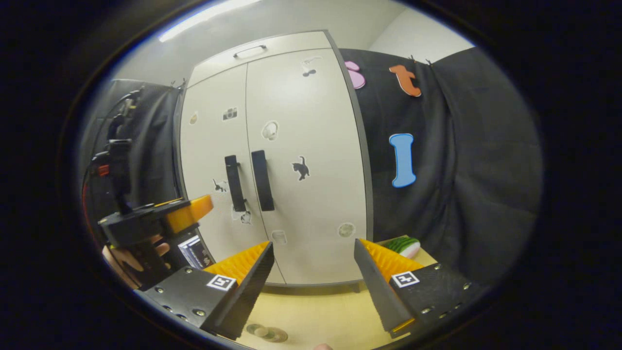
### Which lies at the greater depth: the spot at x=416, y=142 or the spot at x=300, y=90?
The spot at x=416, y=142.

### Depth order question: does the spot at x=339, y=266 come after the spot at x=384, y=182 going away from the camera? (Y/N)
N.

### Which one is more in the foreground, the spot at x=336, y=168 or the spot at x=392, y=77?
The spot at x=336, y=168.

### dist the spot at x=392, y=77 to the spot at x=384, y=182 (centimeters)?
67.7 centimeters.

### Determine the distance from the spot at x=339, y=266 to the spot at x=416, y=142. [centimeters]
73.1 centimeters.

